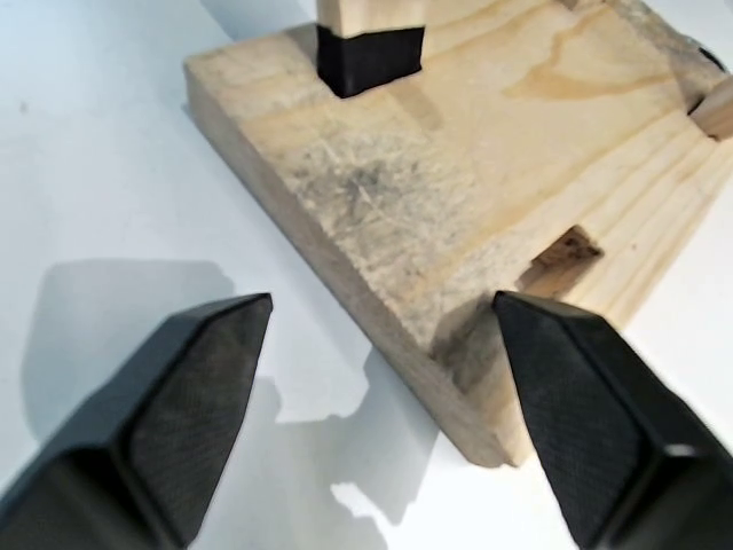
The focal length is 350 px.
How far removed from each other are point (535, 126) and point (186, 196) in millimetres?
136

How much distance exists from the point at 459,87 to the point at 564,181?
54mm

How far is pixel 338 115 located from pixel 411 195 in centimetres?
3.8

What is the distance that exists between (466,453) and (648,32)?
0.828 ft

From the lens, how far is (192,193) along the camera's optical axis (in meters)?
0.125

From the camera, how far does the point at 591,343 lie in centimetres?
6.3

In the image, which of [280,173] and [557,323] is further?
[280,173]

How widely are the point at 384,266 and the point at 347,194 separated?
0.085 feet

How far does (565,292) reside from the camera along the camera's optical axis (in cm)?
11.3

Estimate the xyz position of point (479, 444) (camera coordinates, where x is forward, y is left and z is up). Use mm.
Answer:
(106, -33, -46)

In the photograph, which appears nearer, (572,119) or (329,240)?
(329,240)

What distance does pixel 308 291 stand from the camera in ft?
0.404

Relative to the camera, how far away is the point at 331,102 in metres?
0.119

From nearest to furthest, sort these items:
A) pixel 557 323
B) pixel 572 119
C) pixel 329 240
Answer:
1. pixel 557 323
2. pixel 329 240
3. pixel 572 119

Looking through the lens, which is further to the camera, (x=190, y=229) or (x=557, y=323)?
(x=190, y=229)

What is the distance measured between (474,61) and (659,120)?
97 mm

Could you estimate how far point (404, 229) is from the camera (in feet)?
0.354

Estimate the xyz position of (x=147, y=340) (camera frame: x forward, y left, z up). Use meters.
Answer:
(0.063, 0.040, -0.009)

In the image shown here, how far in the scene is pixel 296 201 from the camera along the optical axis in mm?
106

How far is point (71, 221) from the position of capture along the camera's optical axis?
11.5 cm

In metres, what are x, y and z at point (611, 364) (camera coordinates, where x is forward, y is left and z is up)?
(0.059, -0.041, -0.012)

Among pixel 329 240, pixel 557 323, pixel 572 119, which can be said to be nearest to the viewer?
pixel 557 323

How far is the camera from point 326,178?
10.8 centimetres
